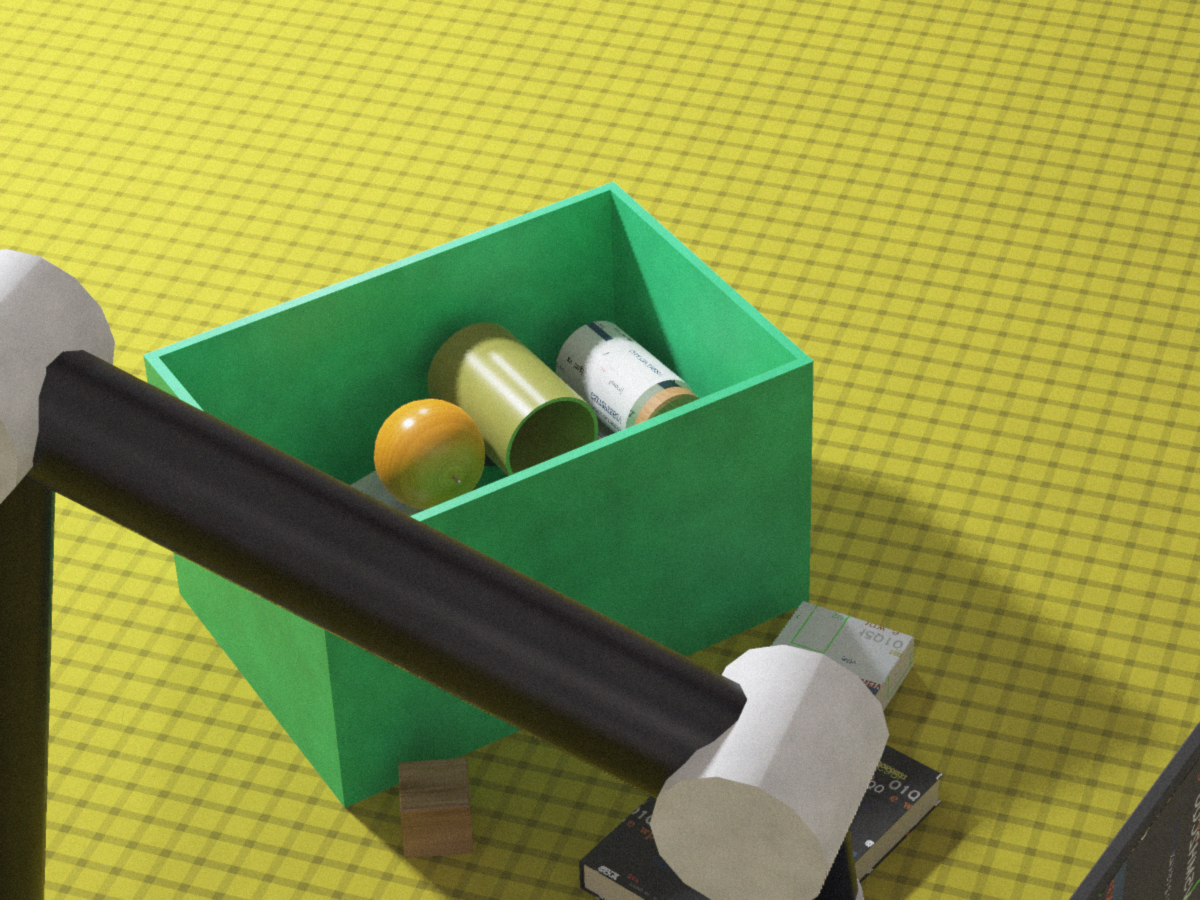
Which of the mug at <510, 398> and point <35, 634> is the camera farther from?
1) the mug at <510, 398> 2) point <35, 634>
1

I'm wondering how far the mug at <510, 398> is from point <35, 634>. Give it in feet. Round it.
2 ft

depth of the cube at <435, 808>
1) 7 ft 2) 4 ft
1

what depth is point <1125, 305> at
1) 13 ft 2) 8 ft 3) 20 ft
2

I want to know how far the jar at <619, 376> is from the camera.
1) 5 ft 2) 12 ft 3) 7 ft
3

I want to know how far point <529, 546> is from the camera.
1) 10 ft 2) 7 ft
2

Is the separation between point <887, 840> and the camera under 3 ft?
1) Yes 2) No
2

How far into the scene is point <1085, 717>, counting from the camera?
1) 25 ft 2) 13 ft 3) 7 ft
3

